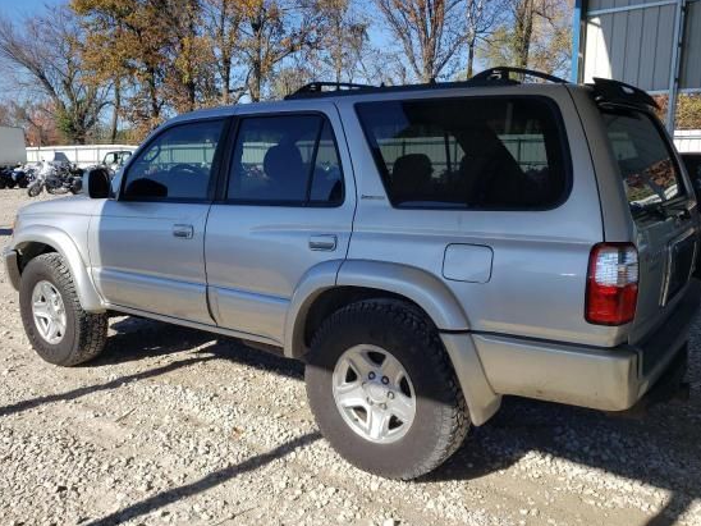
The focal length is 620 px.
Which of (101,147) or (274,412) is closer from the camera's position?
(274,412)

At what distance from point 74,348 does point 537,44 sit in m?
22.2

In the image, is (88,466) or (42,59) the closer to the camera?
(88,466)

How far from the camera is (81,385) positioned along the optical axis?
4.24 meters

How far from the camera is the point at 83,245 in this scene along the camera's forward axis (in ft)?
14.2

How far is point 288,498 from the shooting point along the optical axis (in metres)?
2.90

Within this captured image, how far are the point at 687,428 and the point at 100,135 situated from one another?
169ft

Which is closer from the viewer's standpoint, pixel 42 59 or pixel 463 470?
pixel 463 470

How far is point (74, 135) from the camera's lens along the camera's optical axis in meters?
46.3

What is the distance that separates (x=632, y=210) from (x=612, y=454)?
1478mm

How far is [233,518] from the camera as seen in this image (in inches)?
108

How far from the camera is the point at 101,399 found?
4.00 metres

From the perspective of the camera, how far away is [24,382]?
14.1 ft

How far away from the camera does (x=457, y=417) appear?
280 cm

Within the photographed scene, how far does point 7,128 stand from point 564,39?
30.4m

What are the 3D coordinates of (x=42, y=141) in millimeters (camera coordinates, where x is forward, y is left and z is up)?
(59431, 29925, 11817)

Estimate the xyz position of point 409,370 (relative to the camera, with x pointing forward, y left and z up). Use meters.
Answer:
(2.85, -0.27, -0.50)

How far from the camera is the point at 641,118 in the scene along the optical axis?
10.7ft

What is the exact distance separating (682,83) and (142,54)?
71.6 feet

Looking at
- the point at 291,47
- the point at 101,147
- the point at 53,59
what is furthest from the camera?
the point at 53,59

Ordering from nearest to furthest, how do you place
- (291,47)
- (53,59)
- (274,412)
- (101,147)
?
(274,412), (291,47), (101,147), (53,59)

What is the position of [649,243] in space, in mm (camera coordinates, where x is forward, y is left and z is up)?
(2595, -1249, 80)

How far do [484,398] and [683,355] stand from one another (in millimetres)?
1284
